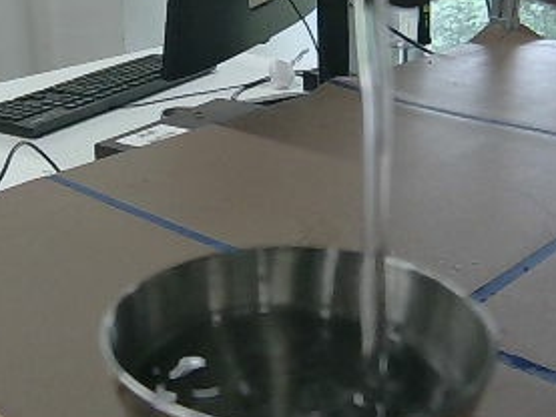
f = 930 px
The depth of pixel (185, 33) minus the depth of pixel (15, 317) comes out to 16 inches.
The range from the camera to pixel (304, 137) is 37 inches.
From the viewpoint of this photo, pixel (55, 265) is 26 inches away.
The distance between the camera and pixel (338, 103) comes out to 41 inches.
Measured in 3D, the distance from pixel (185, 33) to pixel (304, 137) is 7 inches.
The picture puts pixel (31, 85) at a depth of 59 inches.
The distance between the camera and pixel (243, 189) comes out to 31 inches.
